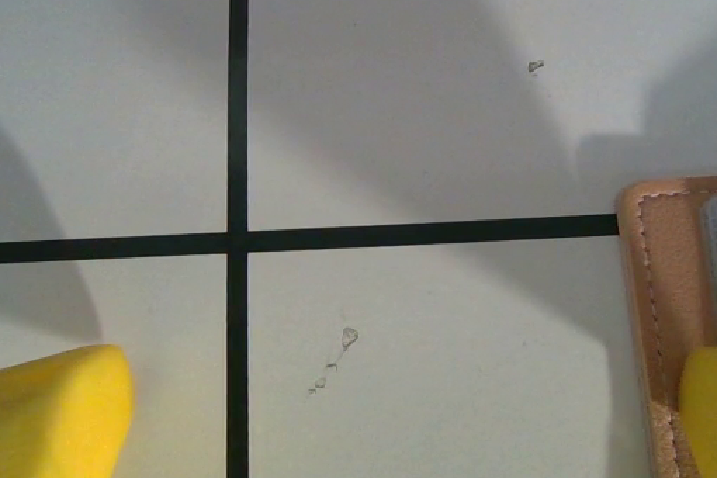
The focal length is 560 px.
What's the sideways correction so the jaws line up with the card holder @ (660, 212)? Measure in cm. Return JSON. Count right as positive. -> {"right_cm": 4.6}
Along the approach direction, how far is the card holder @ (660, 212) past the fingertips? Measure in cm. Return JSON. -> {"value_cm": 1.8}
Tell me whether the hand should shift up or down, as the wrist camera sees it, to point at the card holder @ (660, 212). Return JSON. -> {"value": "up"}
